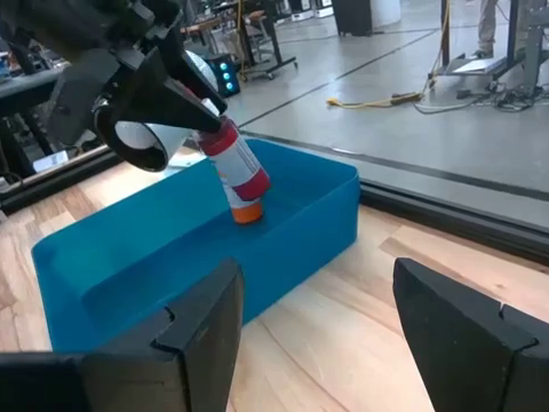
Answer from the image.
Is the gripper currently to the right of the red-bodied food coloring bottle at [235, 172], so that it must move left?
Yes
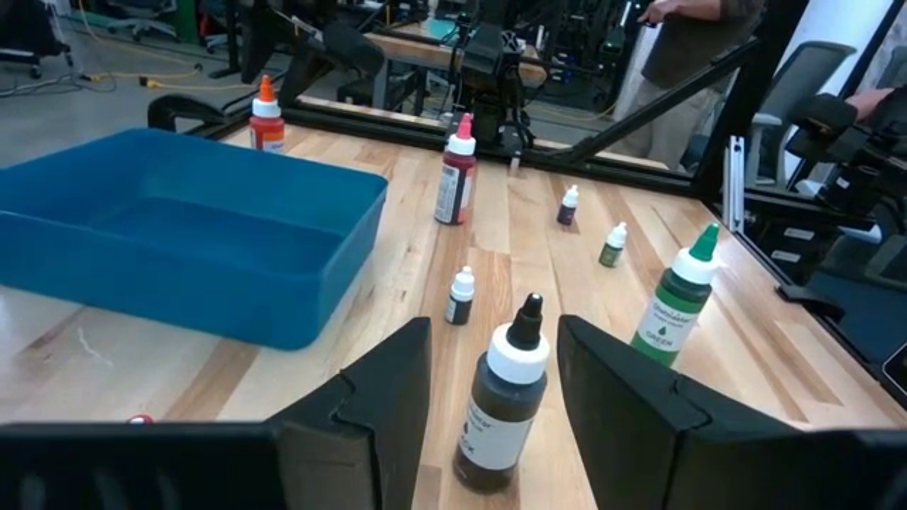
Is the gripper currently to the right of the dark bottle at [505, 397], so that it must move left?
No
